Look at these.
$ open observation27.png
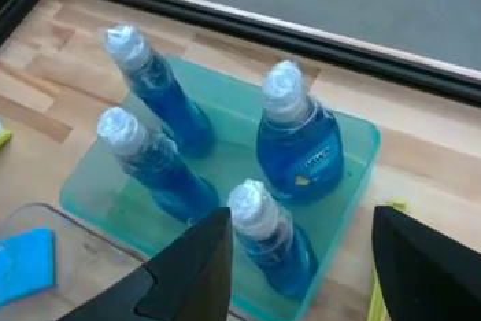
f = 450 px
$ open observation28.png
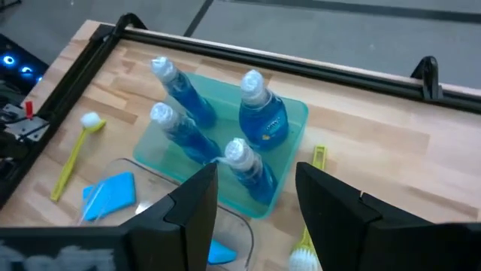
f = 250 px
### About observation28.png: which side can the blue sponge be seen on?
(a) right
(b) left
(b) left

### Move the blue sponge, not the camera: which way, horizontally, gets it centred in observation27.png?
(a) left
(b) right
(b) right

